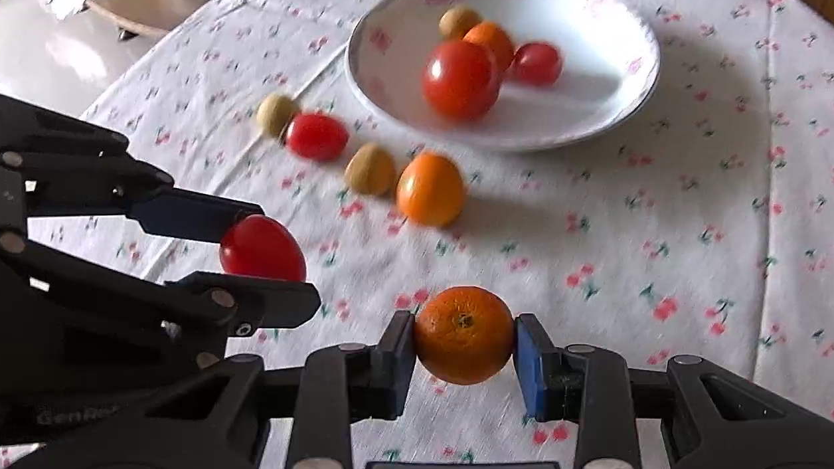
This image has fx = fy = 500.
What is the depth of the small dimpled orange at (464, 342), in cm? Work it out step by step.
True size ≈ 2.8 cm
Edges: (464, 286), (464, 385)
Apparent size = 385 - 286 = 99 px
Depth = focal length × true size / apparent size = 500 × 2.8 / 99 = 14.1 cm
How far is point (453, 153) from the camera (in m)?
0.266
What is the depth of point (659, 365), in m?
0.188
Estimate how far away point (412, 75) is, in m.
0.295
